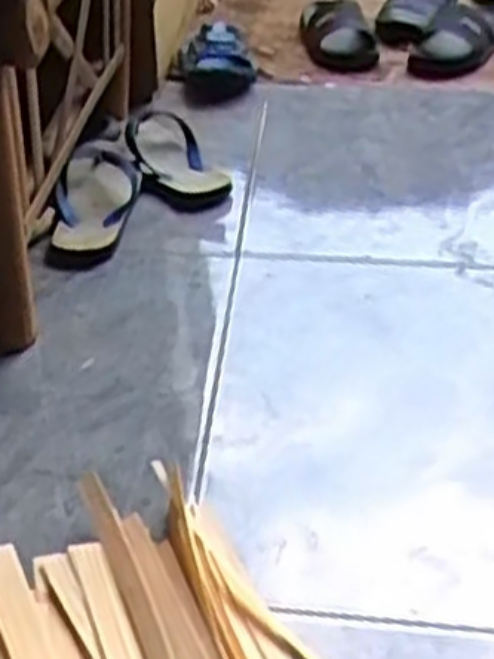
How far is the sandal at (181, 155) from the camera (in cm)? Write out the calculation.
Edges: (133, 116), (208, 208)
True size ≈ 15.3 cm
Apparent size = √((208 - 133)² + (208 - 116)²) = 119 px
Focal length ≈ 1070 px
Depth = focal length × true size / apparent size = 1070 × 15.3 / 119 = 137.6 cm
